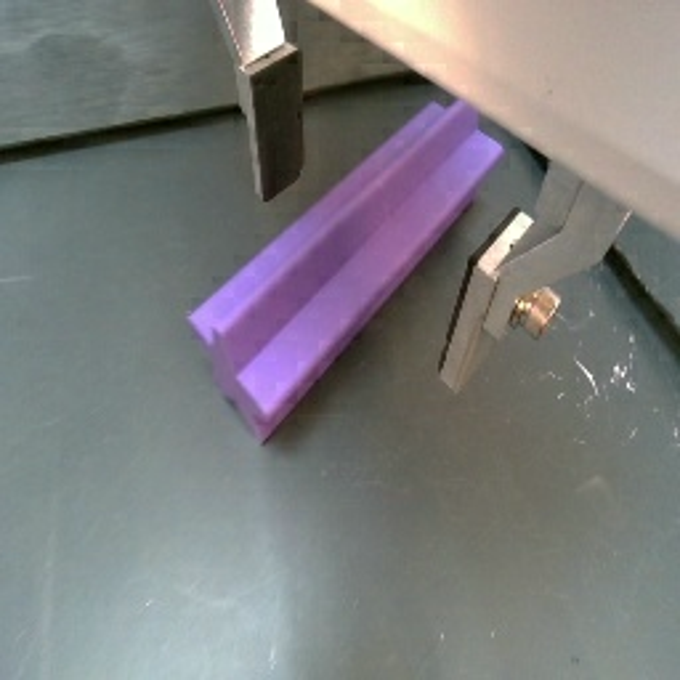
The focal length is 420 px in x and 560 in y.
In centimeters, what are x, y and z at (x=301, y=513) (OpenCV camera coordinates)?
(-1.1, 4.5, 14.5)

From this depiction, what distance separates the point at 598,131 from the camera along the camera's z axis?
0.06 m

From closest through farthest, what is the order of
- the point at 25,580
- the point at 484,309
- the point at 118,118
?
the point at 484,309
the point at 25,580
the point at 118,118

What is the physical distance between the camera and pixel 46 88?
21.9cm

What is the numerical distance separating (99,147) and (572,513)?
26.7cm

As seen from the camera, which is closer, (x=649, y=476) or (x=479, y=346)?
(x=479, y=346)

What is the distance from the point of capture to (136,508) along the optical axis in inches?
5.66

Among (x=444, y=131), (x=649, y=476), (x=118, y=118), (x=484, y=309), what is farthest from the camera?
(x=118, y=118)

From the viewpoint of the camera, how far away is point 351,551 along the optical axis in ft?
0.46

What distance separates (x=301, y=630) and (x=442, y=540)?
0.170ft

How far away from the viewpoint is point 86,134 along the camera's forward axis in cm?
22.9

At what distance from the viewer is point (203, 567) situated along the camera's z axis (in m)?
0.14

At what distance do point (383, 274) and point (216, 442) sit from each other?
0.08 m

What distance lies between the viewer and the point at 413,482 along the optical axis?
0.15 meters

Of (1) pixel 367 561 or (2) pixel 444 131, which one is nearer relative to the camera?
(1) pixel 367 561

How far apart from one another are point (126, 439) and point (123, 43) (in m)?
0.17

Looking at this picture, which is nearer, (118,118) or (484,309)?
(484,309)

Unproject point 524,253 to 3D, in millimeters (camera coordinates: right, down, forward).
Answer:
(45, -16, 97)

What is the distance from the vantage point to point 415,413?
16.4 cm

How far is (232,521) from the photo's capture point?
0.469 ft

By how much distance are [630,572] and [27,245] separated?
27.1 cm

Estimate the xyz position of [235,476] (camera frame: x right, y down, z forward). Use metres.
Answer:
(-0.035, 0.036, 0.150)

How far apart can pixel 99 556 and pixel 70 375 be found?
2.37 inches
